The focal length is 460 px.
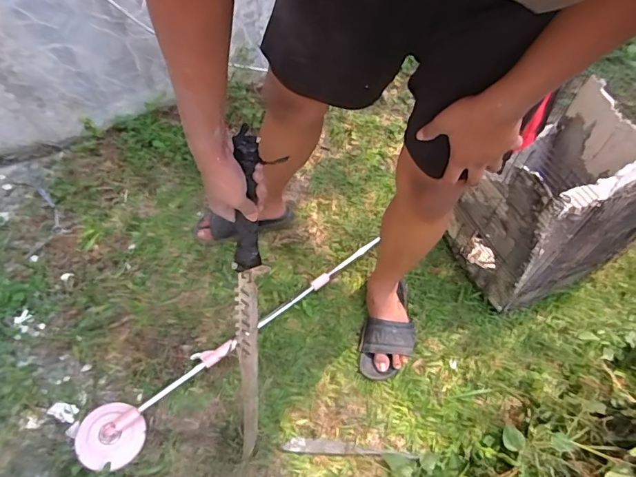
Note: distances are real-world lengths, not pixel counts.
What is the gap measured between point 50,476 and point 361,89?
95.2 centimetres

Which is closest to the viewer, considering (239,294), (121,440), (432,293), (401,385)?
(239,294)

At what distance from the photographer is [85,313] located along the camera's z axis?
42.35 inches

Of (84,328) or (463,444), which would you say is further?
(84,328)

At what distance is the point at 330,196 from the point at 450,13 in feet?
2.740

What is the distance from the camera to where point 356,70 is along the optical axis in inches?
25.34

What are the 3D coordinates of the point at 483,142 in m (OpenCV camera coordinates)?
(0.194, -0.113, 0.537)

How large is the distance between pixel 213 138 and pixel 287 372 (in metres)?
0.660

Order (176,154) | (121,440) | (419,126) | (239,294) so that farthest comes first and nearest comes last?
(176,154)
(121,440)
(239,294)
(419,126)

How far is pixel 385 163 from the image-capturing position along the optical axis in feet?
4.388

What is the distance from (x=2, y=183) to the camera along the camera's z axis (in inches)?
47.78

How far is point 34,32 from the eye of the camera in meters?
1.062

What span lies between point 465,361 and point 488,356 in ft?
0.174

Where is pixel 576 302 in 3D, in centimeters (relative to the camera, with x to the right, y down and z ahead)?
(62.2, 15.5, 110.1)

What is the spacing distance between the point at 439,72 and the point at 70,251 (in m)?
1.009

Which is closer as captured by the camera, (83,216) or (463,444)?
(463,444)

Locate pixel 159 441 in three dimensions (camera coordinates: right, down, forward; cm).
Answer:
(-32.9, 42.0, 94.6)

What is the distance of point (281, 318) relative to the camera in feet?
3.615

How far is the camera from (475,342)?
1.059 meters

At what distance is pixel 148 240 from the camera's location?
3.911ft

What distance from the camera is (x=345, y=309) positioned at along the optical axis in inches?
43.39

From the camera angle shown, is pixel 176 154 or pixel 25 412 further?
pixel 176 154

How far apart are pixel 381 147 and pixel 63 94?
87.9cm
